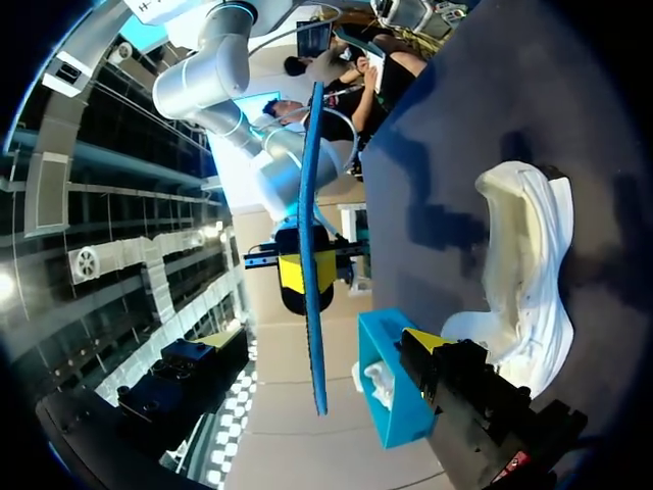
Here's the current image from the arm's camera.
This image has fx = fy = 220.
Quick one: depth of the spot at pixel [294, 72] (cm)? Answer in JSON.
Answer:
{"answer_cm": 150.8}
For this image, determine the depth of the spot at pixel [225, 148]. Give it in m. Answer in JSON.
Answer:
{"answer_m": 1.497}
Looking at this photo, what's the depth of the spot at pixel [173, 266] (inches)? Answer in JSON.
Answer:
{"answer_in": 217.6}
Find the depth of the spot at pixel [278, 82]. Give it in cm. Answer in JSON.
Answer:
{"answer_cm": 167.3}
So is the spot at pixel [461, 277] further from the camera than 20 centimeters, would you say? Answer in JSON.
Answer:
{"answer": true}
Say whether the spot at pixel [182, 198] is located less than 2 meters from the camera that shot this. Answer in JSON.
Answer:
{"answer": false}
